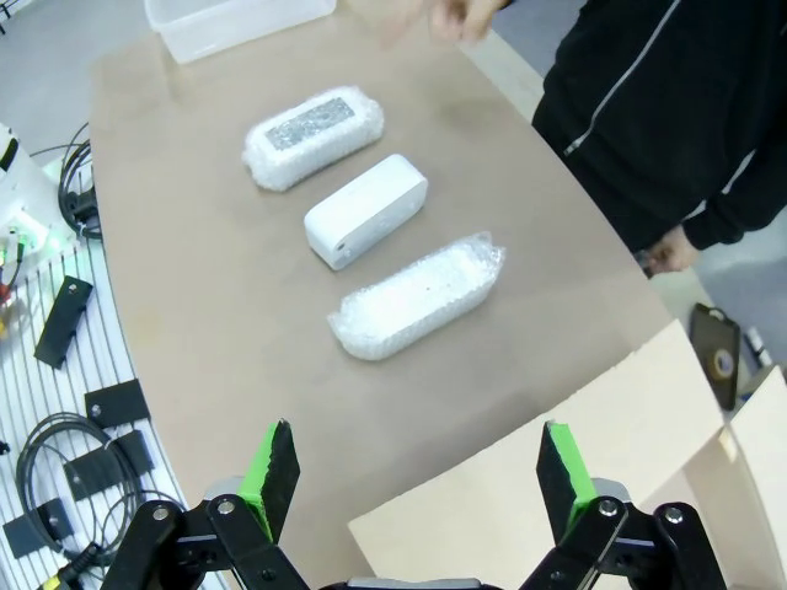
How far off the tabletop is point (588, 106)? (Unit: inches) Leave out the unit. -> 2.3
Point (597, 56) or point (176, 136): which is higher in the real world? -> point (597, 56)
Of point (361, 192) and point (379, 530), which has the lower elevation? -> point (361, 192)
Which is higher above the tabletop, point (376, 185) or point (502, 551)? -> point (502, 551)
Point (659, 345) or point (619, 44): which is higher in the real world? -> point (619, 44)
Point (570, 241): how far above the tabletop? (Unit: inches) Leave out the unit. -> 0.0
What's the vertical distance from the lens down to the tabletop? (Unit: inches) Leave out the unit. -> 17.6
